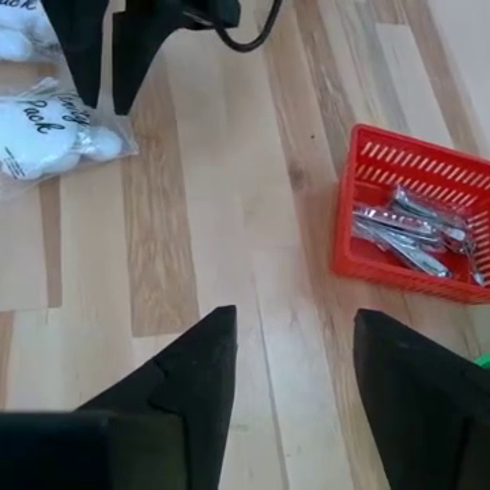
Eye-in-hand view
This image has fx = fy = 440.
From the red basket at (466, 183), is the gripper toward the left or right edge of the image? -> left
fingertips past the red basket at (466, 183) after moving the gripper 10 cm forward? (Y/N) -> N
